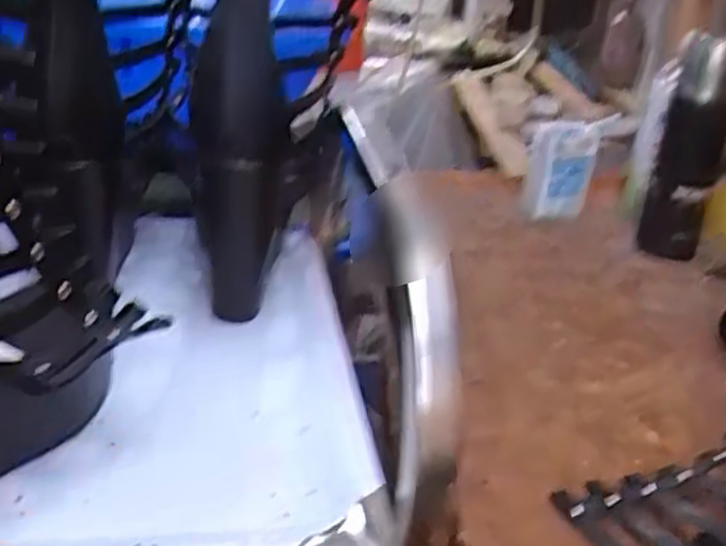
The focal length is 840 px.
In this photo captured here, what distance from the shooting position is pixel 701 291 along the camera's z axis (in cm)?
85.0

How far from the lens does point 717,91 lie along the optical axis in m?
0.846

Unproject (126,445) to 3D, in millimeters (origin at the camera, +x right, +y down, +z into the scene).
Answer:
(-151, 111, 535)

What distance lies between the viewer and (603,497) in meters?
0.550

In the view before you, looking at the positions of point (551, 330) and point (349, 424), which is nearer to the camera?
point (349, 424)

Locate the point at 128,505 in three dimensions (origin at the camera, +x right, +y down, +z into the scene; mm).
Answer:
(-137, 136, 487)

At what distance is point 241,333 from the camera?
0.646m

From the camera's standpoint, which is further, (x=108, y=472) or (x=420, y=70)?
(x=420, y=70)

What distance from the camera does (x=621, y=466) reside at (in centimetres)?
59.6

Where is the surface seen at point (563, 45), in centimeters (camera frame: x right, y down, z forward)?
(44.6, -50.6, 186.4)

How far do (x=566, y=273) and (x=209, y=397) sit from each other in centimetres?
43.8

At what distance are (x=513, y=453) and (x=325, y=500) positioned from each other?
0.545 feet

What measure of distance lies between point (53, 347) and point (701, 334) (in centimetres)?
56.7

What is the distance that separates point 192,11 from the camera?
2.018 ft

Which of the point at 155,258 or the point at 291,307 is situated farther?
the point at 155,258

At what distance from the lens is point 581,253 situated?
0.925 meters

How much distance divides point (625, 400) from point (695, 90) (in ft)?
1.168

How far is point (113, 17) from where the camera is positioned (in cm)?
56.9

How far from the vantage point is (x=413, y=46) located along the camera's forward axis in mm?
1714

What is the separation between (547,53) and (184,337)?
1.331 meters

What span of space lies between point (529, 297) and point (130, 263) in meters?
0.370

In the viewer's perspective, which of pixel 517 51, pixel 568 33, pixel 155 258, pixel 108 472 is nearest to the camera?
pixel 108 472

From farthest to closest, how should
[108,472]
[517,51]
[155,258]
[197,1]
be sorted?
[517,51] → [155,258] → [197,1] → [108,472]
